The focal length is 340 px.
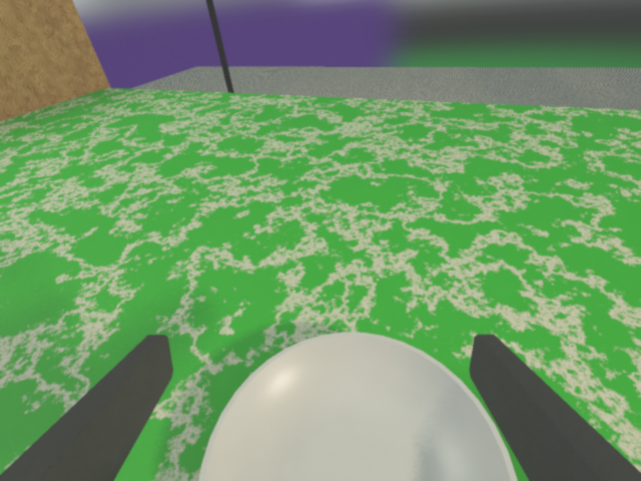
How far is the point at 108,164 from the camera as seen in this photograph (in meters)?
0.590

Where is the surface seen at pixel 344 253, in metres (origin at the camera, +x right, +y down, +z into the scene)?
(0.024, 0.013, 0.347)

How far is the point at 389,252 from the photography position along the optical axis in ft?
1.121

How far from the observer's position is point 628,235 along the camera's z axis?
32.9 cm

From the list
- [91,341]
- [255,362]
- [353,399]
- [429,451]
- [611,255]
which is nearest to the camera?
[429,451]

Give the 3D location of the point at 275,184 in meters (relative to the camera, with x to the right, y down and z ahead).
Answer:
(-0.063, -0.079, 0.477)

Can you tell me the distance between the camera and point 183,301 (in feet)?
1.025

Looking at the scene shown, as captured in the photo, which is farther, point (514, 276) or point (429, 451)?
point (514, 276)

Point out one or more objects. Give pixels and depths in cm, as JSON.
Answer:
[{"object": "bowl", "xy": [355, 419], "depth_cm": 21.2}]

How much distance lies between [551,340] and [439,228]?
5.92 inches

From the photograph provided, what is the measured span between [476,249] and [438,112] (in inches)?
16.27

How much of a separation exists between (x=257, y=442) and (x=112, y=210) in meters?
0.391

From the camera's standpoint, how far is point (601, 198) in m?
0.381

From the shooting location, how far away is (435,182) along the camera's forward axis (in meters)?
0.442

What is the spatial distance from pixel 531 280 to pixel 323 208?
0.230 m

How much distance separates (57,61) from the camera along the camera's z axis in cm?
98.0

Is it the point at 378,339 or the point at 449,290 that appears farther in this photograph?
the point at 449,290

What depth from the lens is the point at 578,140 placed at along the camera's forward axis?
1.648 ft
